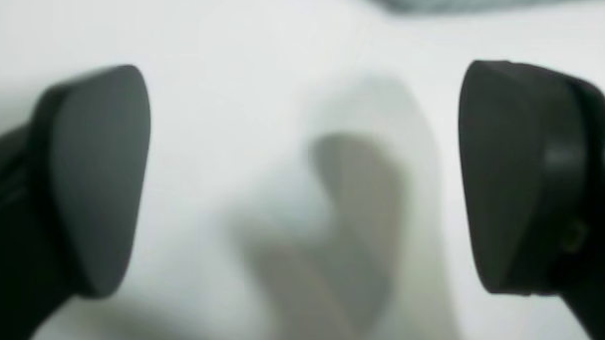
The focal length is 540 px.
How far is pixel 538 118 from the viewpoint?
7.3cm

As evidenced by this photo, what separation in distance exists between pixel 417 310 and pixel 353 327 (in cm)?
1.6

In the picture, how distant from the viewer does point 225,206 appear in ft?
0.439

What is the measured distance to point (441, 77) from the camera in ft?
0.483

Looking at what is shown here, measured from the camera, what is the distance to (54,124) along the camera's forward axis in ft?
0.248

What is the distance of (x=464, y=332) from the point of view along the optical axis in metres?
0.135

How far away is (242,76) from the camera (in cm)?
14.0

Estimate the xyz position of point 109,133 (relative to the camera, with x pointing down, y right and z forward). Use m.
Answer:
(-0.006, -0.032, 0.092)

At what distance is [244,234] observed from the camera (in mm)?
133

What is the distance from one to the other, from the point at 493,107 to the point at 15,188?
72 mm

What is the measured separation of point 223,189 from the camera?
0.134 meters

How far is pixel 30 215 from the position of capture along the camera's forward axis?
0.254ft

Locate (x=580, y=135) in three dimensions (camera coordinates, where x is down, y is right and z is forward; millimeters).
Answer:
(-5, 37, 72)

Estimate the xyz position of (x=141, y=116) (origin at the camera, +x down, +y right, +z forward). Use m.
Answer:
(-0.010, -0.031, 0.104)
